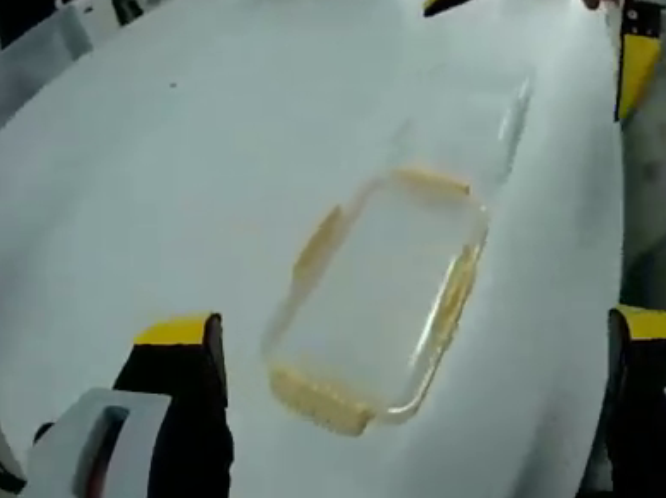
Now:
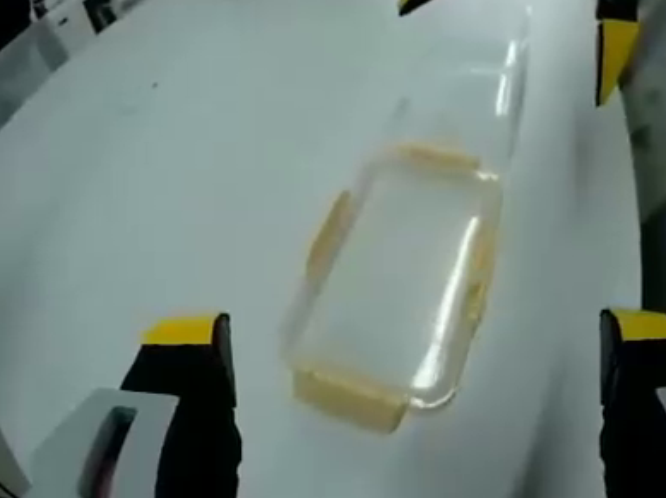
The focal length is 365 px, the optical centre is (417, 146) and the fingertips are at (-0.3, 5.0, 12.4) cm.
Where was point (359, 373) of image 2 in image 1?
[333, 378]
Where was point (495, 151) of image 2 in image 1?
[486, 181]
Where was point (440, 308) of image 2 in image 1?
[418, 324]
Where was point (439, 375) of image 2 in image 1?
[407, 385]
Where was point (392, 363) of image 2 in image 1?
[366, 371]
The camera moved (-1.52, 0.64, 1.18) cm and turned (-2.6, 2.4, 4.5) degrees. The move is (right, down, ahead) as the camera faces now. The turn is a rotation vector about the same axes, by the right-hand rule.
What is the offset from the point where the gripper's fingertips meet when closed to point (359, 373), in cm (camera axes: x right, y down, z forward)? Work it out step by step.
Same point in image 1: (333, 378)
Lens distortion: too large to triangulate
Estimated depth ≈ 17.8 cm
Right of the camera ≈ -3.3 cm
Down from the camera ≈ 13.0 cm
From the fingertips = (right, down, depth) − fingertips = (-3.3, 13.0, 17.8) − (-0.3, 5.0, 12.4) = (-3.0, 8.0, 5.4) cm
Would closing now pinch that exact spot? no
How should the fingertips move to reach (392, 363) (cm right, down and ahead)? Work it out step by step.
Same point in image 1: (366, 371)
Lens distortion: too large to triangulate
Estimated depth ≈ 18.2 cm
Right of the camera ≈ -1.4 cm
Down from the camera ≈ 12.4 cm
From the fingertips = (right, down, depth) − fingertips = (-1.4, 12.4, 18.2) − (-0.3, 5.0, 12.4) = (-1.1, 7.4, 5.8) cm
Would closing now pinch that exact spot? no
